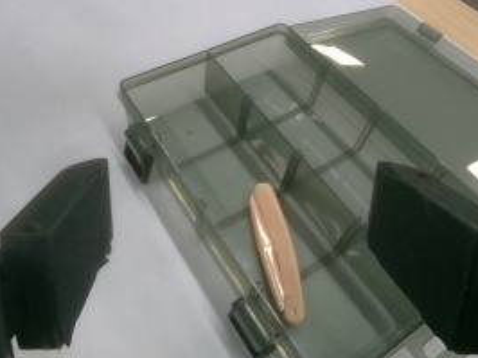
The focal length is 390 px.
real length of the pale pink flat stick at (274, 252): 7.9 cm.
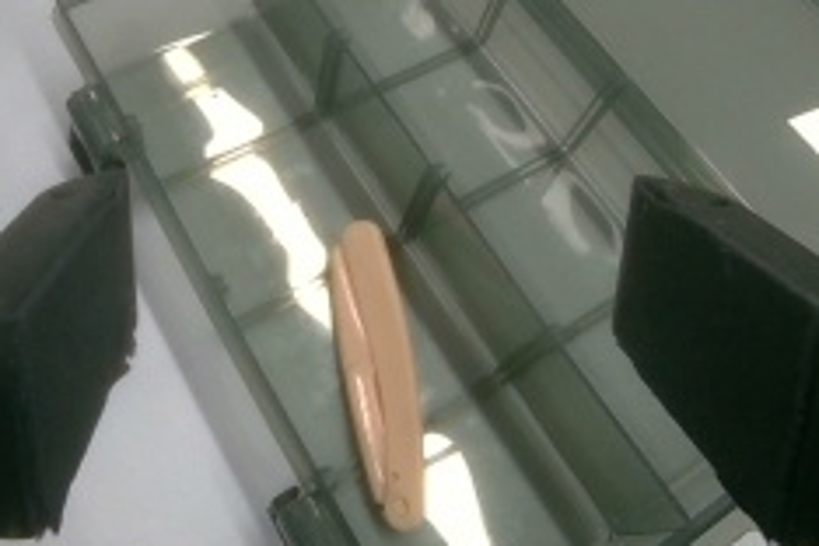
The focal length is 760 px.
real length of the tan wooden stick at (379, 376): 8.0 cm.
